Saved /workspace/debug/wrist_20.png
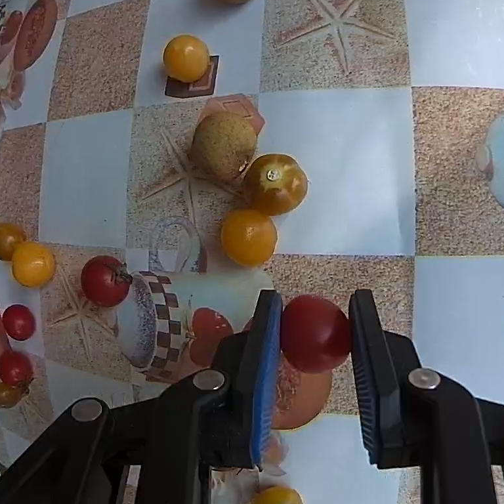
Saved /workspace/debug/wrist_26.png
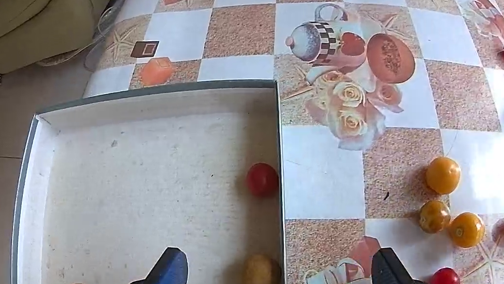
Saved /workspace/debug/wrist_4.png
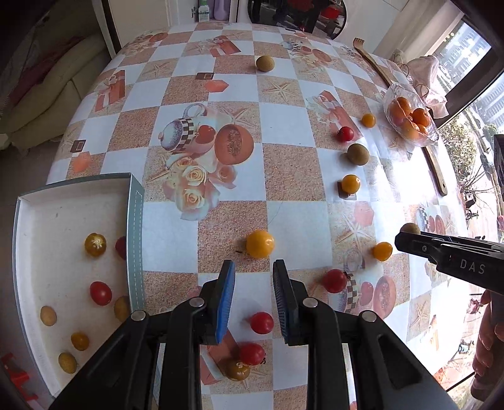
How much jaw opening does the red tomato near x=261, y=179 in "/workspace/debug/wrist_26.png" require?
20 mm.
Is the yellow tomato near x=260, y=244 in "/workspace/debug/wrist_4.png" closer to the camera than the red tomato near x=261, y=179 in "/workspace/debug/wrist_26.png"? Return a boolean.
True
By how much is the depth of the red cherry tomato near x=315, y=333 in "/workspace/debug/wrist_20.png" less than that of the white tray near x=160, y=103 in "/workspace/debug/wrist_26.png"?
94 mm.
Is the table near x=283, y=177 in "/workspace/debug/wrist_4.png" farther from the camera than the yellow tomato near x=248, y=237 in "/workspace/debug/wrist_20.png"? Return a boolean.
True
